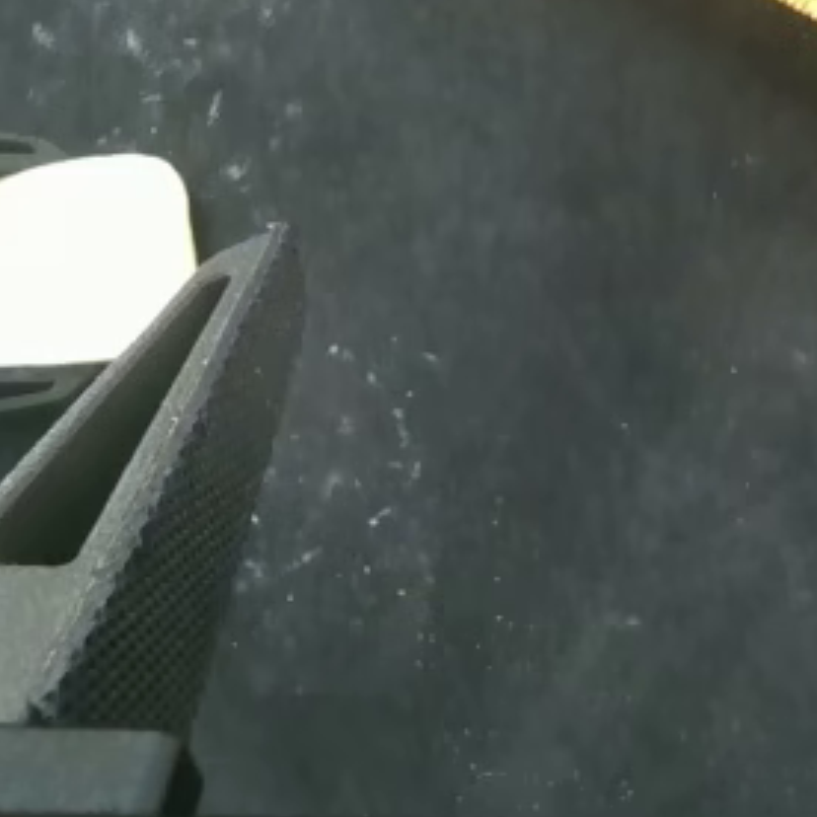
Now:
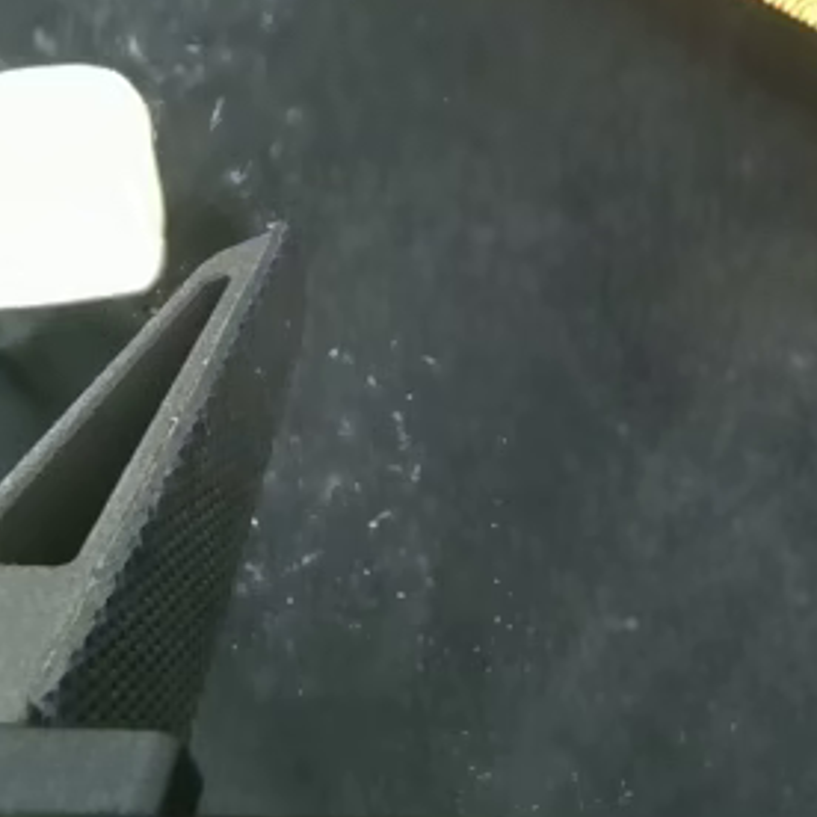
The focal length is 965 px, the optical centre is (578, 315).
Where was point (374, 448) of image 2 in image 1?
[374, 445]
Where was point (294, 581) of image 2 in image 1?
[295, 579]
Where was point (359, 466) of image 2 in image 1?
[360, 463]
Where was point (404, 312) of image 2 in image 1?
[404, 308]
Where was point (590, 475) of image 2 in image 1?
[592, 472]
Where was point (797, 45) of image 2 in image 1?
[801, 39]
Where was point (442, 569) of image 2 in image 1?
[443, 567]
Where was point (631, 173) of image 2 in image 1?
[634, 168]
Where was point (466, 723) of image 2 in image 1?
[467, 721]
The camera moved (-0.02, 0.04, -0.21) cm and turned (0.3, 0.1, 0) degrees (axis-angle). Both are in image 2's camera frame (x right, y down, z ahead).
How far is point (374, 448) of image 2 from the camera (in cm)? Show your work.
Match in image 1: (374, 445)
Lens distortion: small
Without the rotation = (374, 445) rotated by (-0.3, -0.1, 0) degrees = (372, 450)
Disparity in x = 372 − 374 = -2 px, too small to triangulate
Depth ≈ 29.1 cm
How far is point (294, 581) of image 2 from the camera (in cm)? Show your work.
Match in image 1: (295, 579)
Lens distortion: small
Without the rotation = (295, 579) rotated by (-0.3, -0.1, 0) degrees = (293, 585)
Disparity in y = 585 − 581 = 4 px, too small to triangulate
Depth ≈ 29.1 cm
